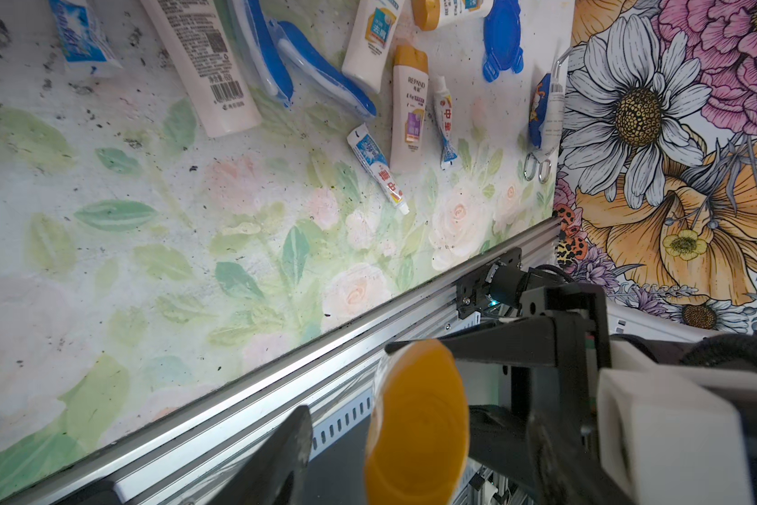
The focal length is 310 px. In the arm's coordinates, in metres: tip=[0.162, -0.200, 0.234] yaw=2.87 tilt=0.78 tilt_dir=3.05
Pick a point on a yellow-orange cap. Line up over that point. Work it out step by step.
Yellow-orange cap: pixel (425, 24)
Spot straight below the gripper: (229, 246)
Gap right in the image ≈ 0.219 m
Gap up in the image ≈ 0.183 m
Image right, in the arm's axes = (cos(yaw), sin(yaw)) = (cos(2.87), sin(2.87)) = (-0.963, 0.268)
Image up, in the arm's axes = (-sin(yaw), cos(yaw)) = (-0.268, -0.963)
Move = gap right · image right + gap up · image up = 0.219 · (-0.963, 0.268) + 0.183 · (-0.268, -0.963) = (-0.260, -0.118) m
Goal = tip + move = (0.162, -0.200) + (-0.260, -0.118) = (-0.098, -0.318) m
Distance to move = √((-0.260)² + (-0.118)²) = 0.286 m
Lined up before the move (within 0.02 m)? 0.286 ≥ 0.02, so no
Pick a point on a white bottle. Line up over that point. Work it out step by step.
White bottle: pixel (181, 11)
Spot straight below the gripper: (229, 246)
Gap right in the image ≈ -0.003 m
Gap up in the image ≈ 0.145 m
Image right, in the arm's axes = (cos(yaw), sin(yaw)) = (cos(2.87), sin(2.87)) = (-0.963, 0.268)
Image up, in the arm's axes = (-sin(yaw), cos(yaw)) = (-0.268, -0.963)
Move = gap right · image right + gap up · image up = -0.003 · (-0.963, 0.268) + 0.145 · (-0.268, -0.963) = (-0.036, -0.140) m
Goal = tip + move = (0.162, -0.200) + (-0.036, -0.140) = (0.126, -0.340) m
Distance to move = √((-0.036)² + (-0.140)²) = 0.145 m
Lined up before the move (within 0.02 m)? 0.145 ≥ 0.02, so no
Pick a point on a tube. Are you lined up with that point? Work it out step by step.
Tube: pixel (362, 143)
Spot straight below the gripper: (229, 246)
Gap right in the image ≈ 0.132 m
Gap up in the image ≈ 0.072 m
Image right, in the arm's axes = (cos(yaw), sin(yaw)) = (cos(2.87), sin(2.87)) = (-0.963, 0.268)
Image up, in the arm's axes = (-sin(yaw), cos(yaw)) = (-0.268, -0.963)
Move = gap right · image right + gap up · image up = 0.132 · (-0.963, 0.268) + 0.072 · (-0.268, -0.963) = (-0.146, -0.034) m
Goal = tip + move = (0.162, -0.200) + (-0.146, -0.034) = (0.016, -0.234) m
Distance to move = √((-0.146)² + (-0.034)²) = 0.150 m
Lined up (within 0.02 m)? 0.150 ≥ 0.02, so no
